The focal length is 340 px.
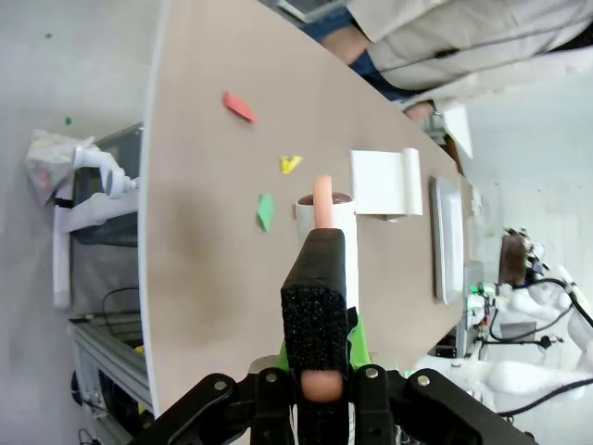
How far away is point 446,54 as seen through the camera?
0.659m

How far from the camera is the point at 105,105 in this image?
3.263 feet

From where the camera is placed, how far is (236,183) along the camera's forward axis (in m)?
0.337

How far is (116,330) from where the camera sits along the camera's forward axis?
2.823 ft

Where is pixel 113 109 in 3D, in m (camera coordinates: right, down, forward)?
(-0.648, -0.416, 1.019)

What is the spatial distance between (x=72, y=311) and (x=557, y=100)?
162.40 inches

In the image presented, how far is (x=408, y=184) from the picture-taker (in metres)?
0.514

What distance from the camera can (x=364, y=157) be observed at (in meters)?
0.524

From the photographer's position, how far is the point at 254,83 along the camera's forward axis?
1.196 feet

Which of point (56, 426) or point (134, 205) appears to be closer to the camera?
point (134, 205)

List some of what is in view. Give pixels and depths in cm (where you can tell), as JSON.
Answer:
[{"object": "black spongy block", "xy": [320, 306], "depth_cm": 9.0}, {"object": "white roller", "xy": [304, 216]}]

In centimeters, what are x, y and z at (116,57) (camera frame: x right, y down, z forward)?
(-67.3, -63.2, 101.9)

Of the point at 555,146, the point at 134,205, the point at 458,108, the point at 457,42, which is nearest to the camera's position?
the point at 134,205

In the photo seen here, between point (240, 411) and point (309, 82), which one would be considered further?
point (309, 82)

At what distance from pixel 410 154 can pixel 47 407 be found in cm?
117.8

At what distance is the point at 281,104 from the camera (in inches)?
15.71

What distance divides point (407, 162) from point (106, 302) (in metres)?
0.970
